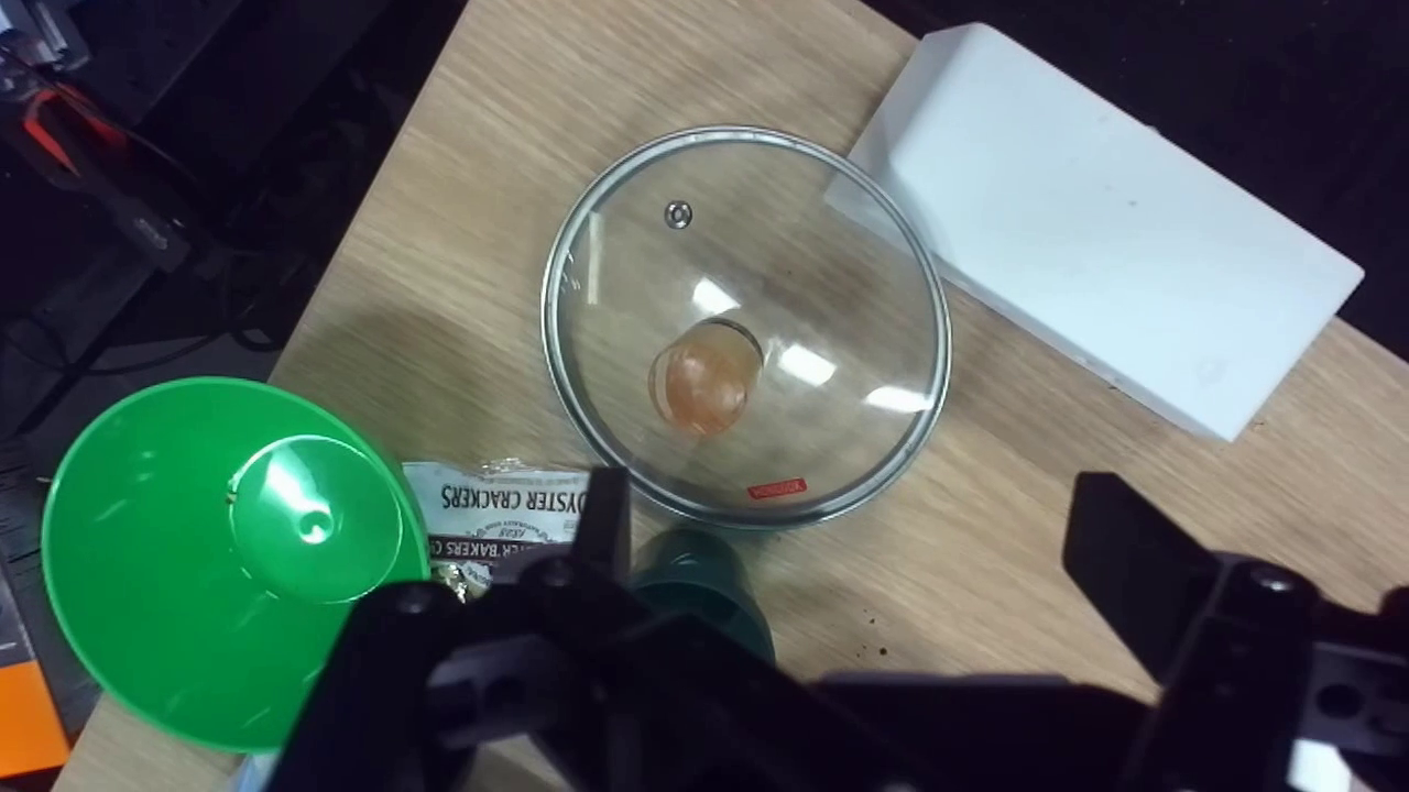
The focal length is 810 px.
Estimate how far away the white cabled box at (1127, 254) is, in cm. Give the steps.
Physical span: about 18.7 cm
Edge pixels: (885, 97), (1295, 363)
Span in pixels = sqrt((1295 - 885)^2 + (363 - 97)^2) = 489 px
Depth = focal length * physical span / span in pixels = 810 * 18.7 / 489 = 31.0 cm
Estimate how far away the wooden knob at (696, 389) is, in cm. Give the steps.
Physical span: about 4.6 cm
Edge pixels: (679, 429), (728, 320)
Span in pixels = sqrt((728 - 679)^2 + (429 - 320)^2) = 120 px
Depth = focal length * physical span / span in pixels = 810 * 4.6 / 120 = 31.0 cm
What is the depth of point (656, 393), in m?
0.29
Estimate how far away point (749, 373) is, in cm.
29.8
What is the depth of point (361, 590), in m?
0.39
